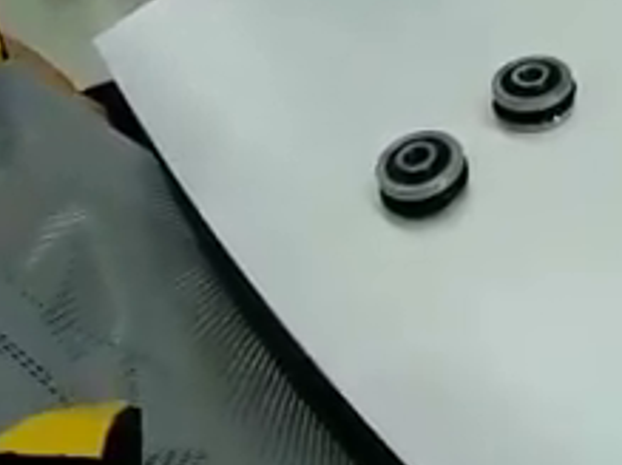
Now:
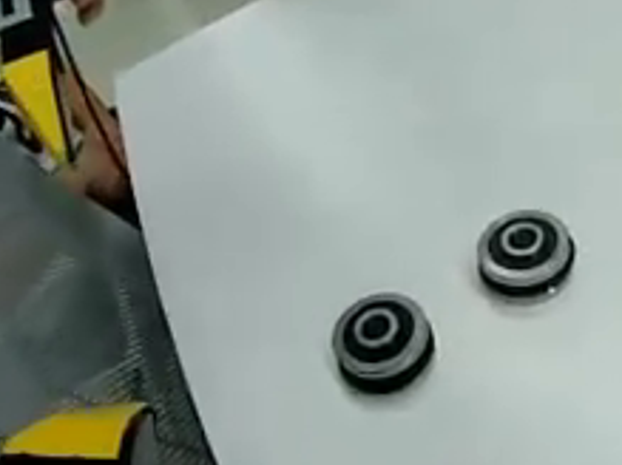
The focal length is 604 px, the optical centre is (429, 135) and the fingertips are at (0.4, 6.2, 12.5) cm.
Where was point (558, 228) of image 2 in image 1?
[560, 66]
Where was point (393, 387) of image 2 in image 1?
[434, 208]
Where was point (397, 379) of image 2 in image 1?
[437, 200]
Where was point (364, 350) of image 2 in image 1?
[406, 175]
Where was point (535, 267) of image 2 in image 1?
[543, 95]
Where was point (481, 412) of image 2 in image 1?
[511, 231]
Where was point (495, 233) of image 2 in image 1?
[506, 73]
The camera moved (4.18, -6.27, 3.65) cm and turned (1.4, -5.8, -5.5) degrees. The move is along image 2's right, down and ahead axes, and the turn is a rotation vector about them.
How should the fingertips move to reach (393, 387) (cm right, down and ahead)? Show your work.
Match in image 1: (434, 208)
Lens distortion: too large to triangulate
Estimated depth ≈ 23.2 cm
Right of the camera ≈ -1.5 cm
Down from the camera ≈ 10.3 cm
Offset = (right, down, depth) - fingertips = (-1.5, 10.3, 23.2) - (0.4, 6.2, 12.5) = (-1.9, 4.1, 10.7) cm
Between the fingers? no
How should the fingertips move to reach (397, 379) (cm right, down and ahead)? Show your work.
Match in image 1: (437, 200)
Lens distortion: too large to triangulate
Estimated depth ≈ 22.8 cm
Right of the camera ≈ -1.3 cm
Down from the camera ≈ 9.8 cm
Offset = (right, down, depth) - fingertips = (-1.3, 9.8, 22.8) - (0.4, 6.2, 12.5) = (-1.7, 3.6, 10.3) cm
Between the fingers? no
